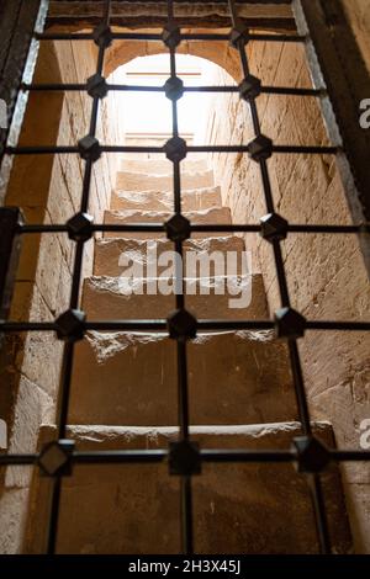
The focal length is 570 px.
Operator: How far away from the viewer does the horizontal iron bar seen at 160,149 sit (metres)? Number only.
Robot: 1.32
Operator: How long is the horizontal iron bar seen at 160,149 physically (metres)? Number only.
Robot: 0.76
Operator: What is the real-world size of the stone block seen at 216,497 at its longest (metres)? Number only.
Robot: 0.75
